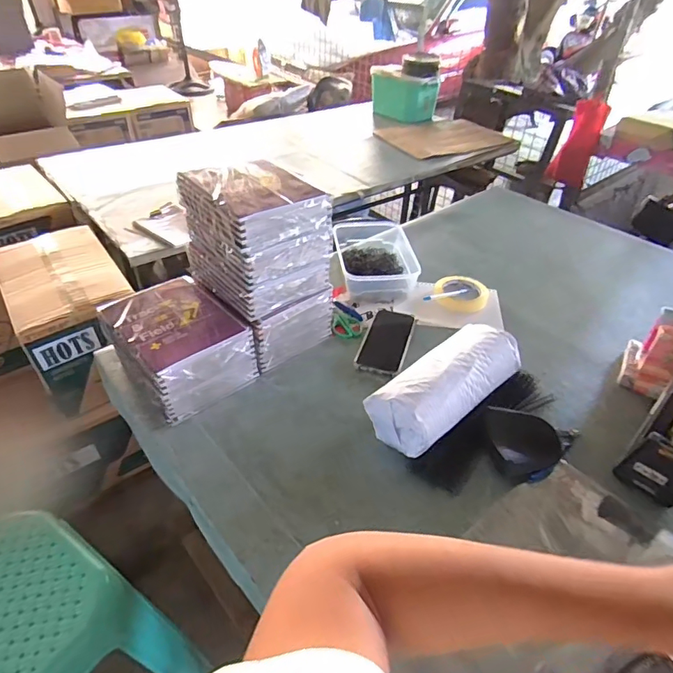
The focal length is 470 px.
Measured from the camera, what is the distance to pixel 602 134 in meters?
2.099

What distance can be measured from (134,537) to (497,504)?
3.800 ft

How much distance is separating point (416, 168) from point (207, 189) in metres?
1.557

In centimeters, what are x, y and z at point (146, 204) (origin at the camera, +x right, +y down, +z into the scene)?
(-62.5, -43.5, 155.9)

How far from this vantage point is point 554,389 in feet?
2.599

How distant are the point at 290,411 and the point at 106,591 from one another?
44.6cm

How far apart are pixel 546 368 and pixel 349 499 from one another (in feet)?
1.412

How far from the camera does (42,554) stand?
32.68 inches

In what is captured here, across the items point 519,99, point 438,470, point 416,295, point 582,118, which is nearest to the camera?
point 438,470

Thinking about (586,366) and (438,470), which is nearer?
(438,470)

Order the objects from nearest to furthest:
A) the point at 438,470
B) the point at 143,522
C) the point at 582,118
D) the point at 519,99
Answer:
the point at 438,470, the point at 143,522, the point at 582,118, the point at 519,99

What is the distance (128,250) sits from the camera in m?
1.357

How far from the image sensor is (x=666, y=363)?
769 millimetres

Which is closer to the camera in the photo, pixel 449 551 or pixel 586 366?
pixel 449 551

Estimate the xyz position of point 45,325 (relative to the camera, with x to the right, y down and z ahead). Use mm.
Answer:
(-688, -26, 1119)

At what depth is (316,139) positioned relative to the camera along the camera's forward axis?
8.184 feet

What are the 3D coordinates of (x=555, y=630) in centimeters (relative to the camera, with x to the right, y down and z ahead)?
(12.1, 16.2, 26.1)

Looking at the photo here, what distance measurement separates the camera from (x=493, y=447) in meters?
0.669

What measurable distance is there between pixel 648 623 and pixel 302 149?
8.122ft

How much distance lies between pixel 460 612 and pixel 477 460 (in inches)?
16.41

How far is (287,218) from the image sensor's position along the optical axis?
678 mm

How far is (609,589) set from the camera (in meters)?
0.255

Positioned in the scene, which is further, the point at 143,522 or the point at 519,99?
the point at 519,99
